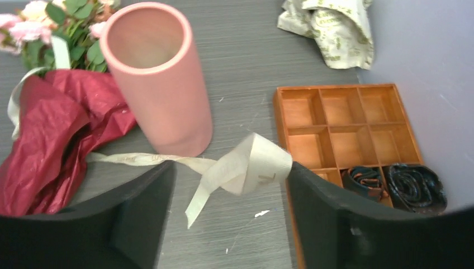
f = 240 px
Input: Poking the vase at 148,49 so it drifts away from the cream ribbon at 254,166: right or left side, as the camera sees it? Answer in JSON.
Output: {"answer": "right"}
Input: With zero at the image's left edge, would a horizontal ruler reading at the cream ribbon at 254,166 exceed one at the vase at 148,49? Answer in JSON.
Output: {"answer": "yes"}
